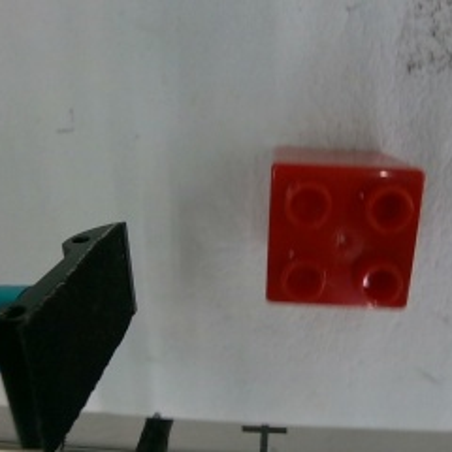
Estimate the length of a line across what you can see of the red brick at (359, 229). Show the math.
Real size ≈ 3.0 cm
Endpoints: (270, 225), (416, 232)
Size in pixels = √((416 − 270)² + (232 − 225)²) = 146 px
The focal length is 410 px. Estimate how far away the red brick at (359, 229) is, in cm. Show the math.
Depth = focal length × real size ÷ size in pixels = 410 × 3.0 ÷ 146 = 8.4 cm
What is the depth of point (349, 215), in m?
0.084
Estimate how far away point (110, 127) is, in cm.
12.4
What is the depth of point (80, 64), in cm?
11.9
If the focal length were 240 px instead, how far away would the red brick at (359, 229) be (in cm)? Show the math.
Depth = focal length × real size ÷ size in pixels = 240 × 3.0 ÷ 146 = 4.9 cm
